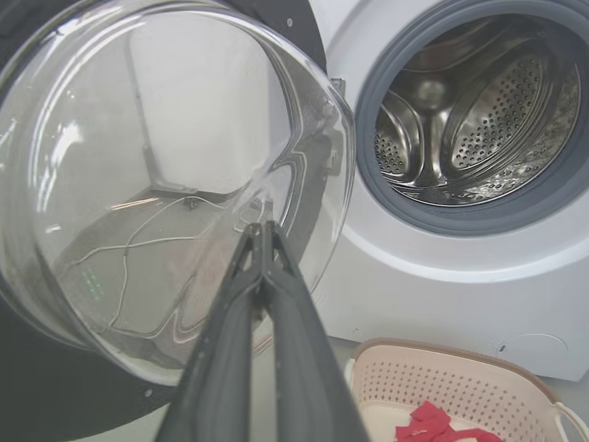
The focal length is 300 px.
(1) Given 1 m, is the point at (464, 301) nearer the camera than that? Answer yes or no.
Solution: yes
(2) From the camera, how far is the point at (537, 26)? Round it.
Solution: 0.38 m
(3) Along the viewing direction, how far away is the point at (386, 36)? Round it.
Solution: 0.40 m
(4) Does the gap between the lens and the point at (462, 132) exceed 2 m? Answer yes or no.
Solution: no
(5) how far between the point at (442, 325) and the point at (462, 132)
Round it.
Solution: 0.49 m
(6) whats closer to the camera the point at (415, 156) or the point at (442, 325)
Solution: the point at (442, 325)
